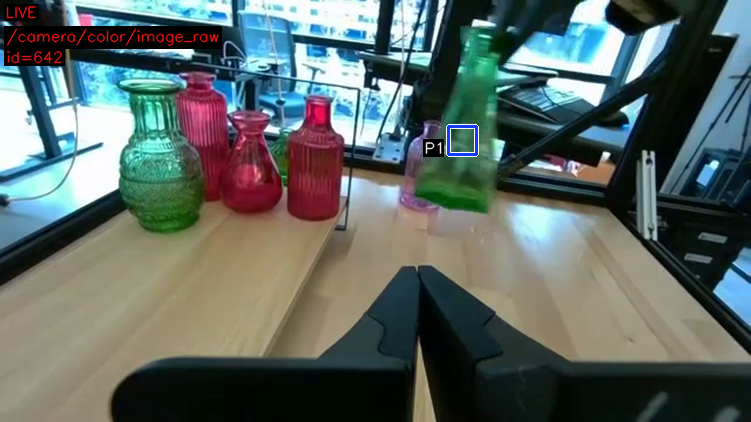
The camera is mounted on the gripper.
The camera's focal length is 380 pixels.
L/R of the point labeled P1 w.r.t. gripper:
Right
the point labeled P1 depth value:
275 millimeters
